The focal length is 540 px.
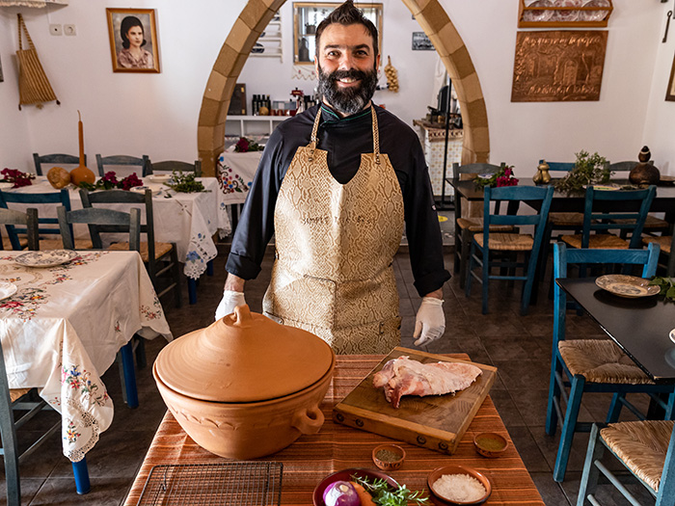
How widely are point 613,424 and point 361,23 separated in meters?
1.50

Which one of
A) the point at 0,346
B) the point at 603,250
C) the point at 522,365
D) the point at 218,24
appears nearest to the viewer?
the point at 0,346

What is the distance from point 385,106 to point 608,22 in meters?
3.41

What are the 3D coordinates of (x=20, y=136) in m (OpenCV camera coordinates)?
(-2.97, -1.09, 5.02)

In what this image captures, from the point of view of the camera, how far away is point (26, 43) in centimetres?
489

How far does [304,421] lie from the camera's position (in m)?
0.93

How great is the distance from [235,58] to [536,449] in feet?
13.4

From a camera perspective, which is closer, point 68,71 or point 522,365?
point 522,365

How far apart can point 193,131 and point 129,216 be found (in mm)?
2479

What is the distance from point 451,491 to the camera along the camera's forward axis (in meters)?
0.89

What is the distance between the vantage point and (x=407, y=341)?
133 inches

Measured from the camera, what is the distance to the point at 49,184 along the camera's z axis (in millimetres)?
4152

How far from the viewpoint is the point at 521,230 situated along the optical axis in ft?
17.8

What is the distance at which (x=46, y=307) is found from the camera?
6.48 feet

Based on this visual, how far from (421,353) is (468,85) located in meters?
4.07

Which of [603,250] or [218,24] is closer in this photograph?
[603,250]

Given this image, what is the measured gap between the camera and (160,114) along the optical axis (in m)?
5.11

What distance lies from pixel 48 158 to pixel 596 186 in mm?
4789

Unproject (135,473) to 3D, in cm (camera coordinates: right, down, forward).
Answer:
(-83, 91, 221)

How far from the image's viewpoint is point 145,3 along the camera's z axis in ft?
15.8

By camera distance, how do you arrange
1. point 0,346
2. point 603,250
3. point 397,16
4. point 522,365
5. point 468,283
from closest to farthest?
point 0,346 < point 603,250 < point 522,365 < point 468,283 < point 397,16

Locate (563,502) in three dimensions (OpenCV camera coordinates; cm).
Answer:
(87, 96, 206)
